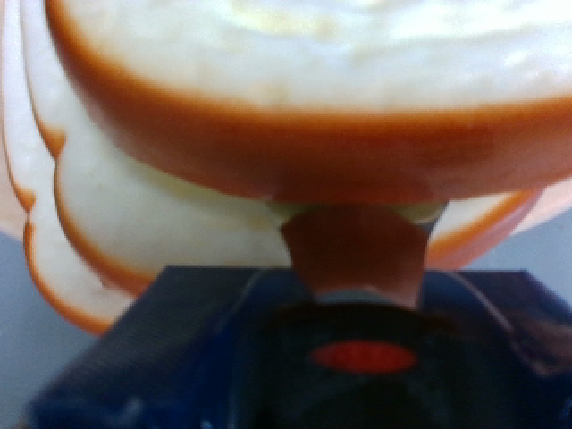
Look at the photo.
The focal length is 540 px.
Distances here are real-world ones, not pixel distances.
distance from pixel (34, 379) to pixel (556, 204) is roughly 15 cm
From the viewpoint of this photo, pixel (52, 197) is 12 cm away.
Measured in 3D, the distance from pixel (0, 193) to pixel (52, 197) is 3 cm.
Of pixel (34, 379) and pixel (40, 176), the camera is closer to pixel (40, 176).
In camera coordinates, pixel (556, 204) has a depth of 15 cm.
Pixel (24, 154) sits 12 cm from the camera.
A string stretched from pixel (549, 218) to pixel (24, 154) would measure 13 cm.
